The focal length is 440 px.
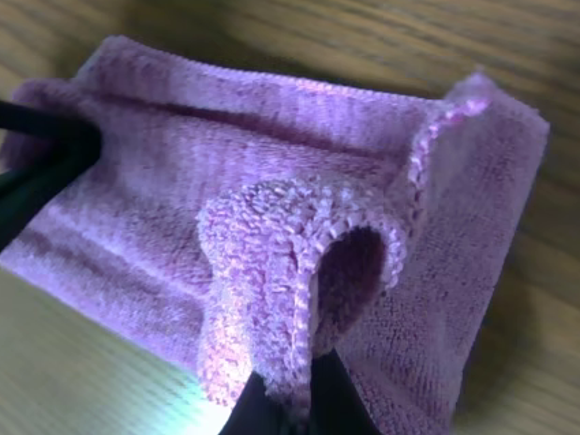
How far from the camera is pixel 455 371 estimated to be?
148 millimetres

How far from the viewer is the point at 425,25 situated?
0.514ft

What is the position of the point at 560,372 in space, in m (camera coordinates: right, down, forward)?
(0.088, 0.051, 0.144)

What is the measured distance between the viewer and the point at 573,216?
14.2 centimetres

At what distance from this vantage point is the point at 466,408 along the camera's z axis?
0.502 ft

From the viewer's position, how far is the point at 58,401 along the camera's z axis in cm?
21.2

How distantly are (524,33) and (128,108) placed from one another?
0.503ft

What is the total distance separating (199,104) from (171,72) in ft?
0.058

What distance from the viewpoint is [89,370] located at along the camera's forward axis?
20.6cm

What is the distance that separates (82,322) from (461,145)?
0.181 m

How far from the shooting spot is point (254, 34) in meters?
0.178

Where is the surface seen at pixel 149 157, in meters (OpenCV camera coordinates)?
(-0.059, -0.025, 0.185)

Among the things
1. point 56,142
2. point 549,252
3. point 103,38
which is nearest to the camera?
point 549,252

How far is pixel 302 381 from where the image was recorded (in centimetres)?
7.6

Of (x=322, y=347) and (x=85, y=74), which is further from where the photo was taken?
(x=85, y=74)

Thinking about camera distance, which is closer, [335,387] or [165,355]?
[335,387]

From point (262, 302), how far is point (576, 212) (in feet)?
0.382

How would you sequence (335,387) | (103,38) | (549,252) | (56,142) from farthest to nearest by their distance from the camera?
(103,38), (56,142), (549,252), (335,387)

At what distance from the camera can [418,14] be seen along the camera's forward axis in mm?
157

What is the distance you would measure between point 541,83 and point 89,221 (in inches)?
7.17

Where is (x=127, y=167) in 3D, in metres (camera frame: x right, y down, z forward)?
(-0.069, -0.022, 0.189)

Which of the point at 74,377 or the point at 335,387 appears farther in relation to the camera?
the point at 74,377

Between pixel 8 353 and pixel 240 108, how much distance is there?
0.566 ft
